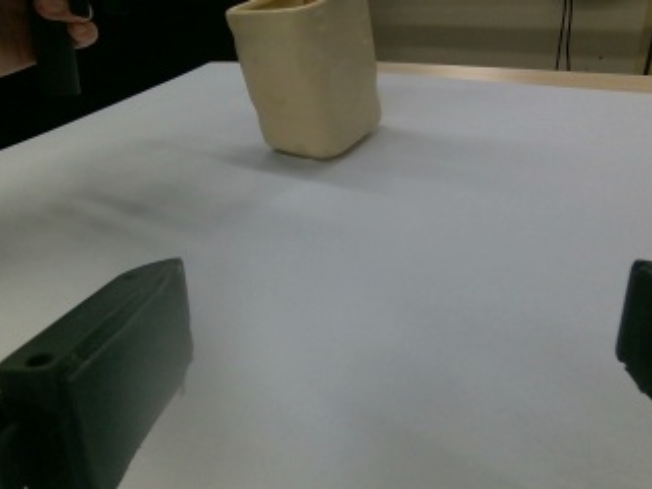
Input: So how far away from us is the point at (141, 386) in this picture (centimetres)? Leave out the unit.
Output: 7.3
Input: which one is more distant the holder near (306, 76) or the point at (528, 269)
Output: holder near (306, 76)
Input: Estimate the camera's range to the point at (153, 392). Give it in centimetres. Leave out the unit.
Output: 7.7
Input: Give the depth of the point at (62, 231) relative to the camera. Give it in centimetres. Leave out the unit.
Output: 33.5
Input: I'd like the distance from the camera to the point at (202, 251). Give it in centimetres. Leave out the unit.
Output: 27.7
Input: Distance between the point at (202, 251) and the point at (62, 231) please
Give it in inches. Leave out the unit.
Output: 5.1
